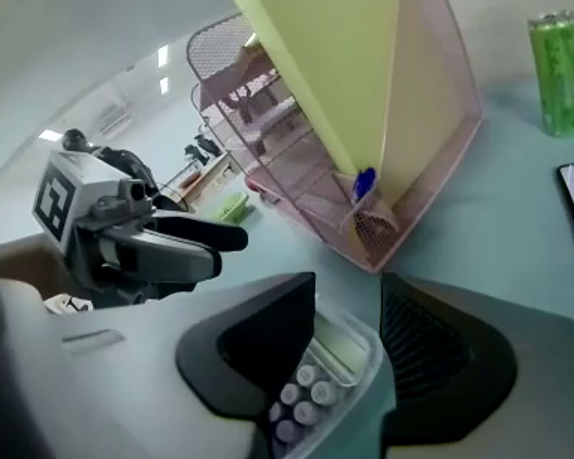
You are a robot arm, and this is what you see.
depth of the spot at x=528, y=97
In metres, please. About 0.191 m.
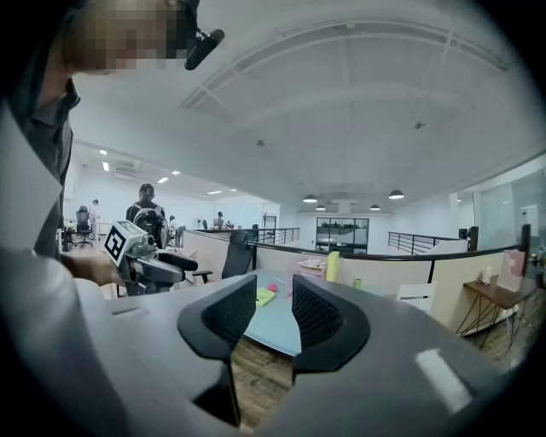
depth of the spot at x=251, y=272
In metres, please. About 1.239 m.
